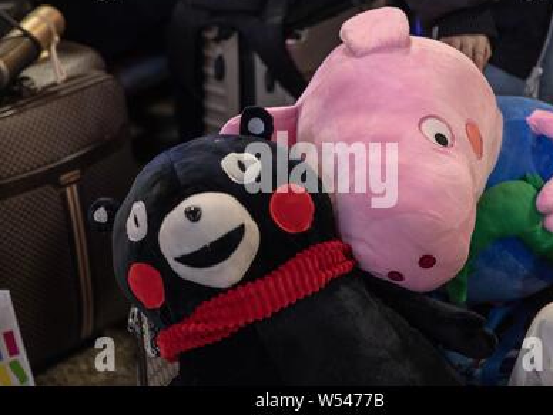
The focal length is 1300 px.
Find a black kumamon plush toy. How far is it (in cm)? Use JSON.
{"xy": [257, 277], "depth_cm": 210.3}
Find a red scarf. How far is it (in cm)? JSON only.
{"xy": [257, 298], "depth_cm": 209.0}
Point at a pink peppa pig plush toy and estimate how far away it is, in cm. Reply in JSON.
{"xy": [422, 147], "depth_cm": 214.7}
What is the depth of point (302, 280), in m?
2.107
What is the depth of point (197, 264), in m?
2.070
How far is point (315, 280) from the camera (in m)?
2.114
